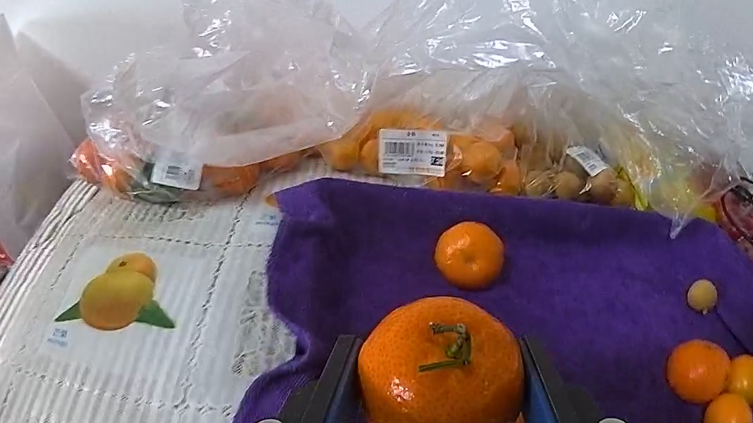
Operator: If a robot that mixes up left and right were told to grab the one on the left in this view, which of the small yellowish fruit at pixel (702, 295) or the lone mandarin at pixel (470, 255) would it grab?
Robot: the small yellowish fruit
Operator: If the camera were level and pointing due south, would the purple towel at pixel (589, 255) be toward the west or east?
Robot: west
Operator: Relative to the large orange mandarin at pixel (441, 380), does the lone mandarin at pixel (470, 255) belong to the foreground or the background of the shot?
Robot: the background
Operator: Approaching the small yellowish fruit at pixel (702, 295) to sweep it over to the large orange mandarin at pixel (441, 380): come at it from the left or right, in camera terms?
Robot: right
Operator: If the robot shifts sideways to the camera's right, does it go away from or toward the purple towel at pixel (589, 255)?
Robot: toward
Operator: If each object's y is its pixel distance from the top edge of the image, which is farther from zero, the large orange mandarin at pixel (441, 380) or the lone mandarin at pixel (470, 255)?
Robot: the large orange mandarin
